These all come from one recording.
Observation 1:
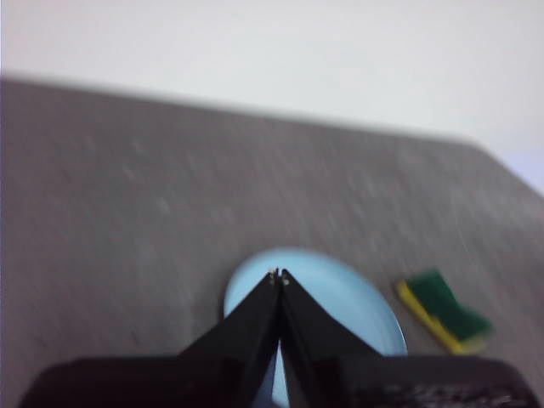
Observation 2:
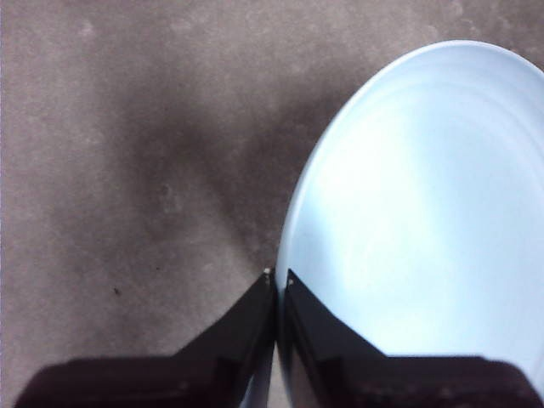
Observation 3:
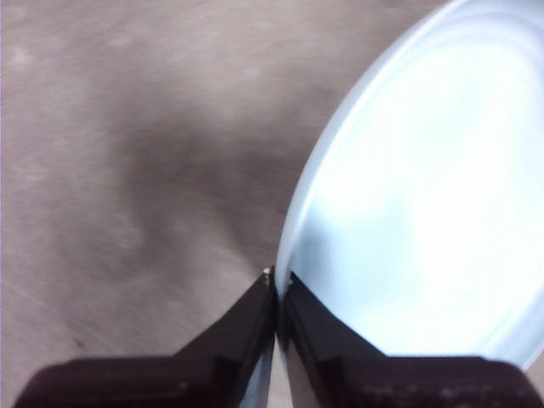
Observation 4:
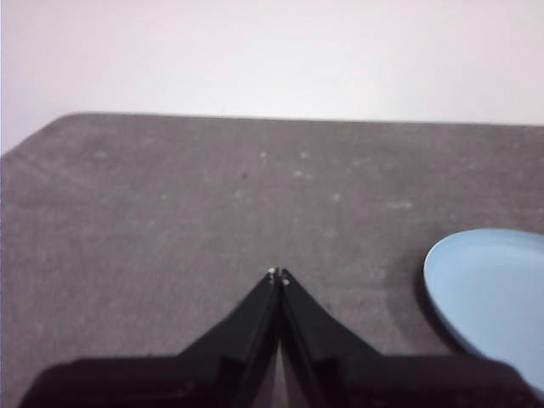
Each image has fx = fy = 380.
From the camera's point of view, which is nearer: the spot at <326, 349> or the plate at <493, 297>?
the spot at <326, 349>
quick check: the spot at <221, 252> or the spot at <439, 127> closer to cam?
the spot at <221, 252>
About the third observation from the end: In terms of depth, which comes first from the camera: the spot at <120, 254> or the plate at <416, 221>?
the plate at <416, 221>
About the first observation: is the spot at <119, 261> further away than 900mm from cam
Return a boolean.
false
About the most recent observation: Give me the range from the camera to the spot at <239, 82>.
717mm
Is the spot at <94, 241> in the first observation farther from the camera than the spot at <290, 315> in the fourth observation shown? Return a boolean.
true
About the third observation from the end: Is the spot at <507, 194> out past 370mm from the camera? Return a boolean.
false
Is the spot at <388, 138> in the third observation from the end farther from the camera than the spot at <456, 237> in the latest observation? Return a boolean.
false
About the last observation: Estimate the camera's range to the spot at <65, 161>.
526mm
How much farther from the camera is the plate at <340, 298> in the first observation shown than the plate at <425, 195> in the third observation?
295mm
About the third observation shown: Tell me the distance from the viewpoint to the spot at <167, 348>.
231mm
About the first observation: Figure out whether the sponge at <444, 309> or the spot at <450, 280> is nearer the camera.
the sponge at <444, 309>
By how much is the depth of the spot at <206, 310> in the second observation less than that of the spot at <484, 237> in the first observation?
455mm
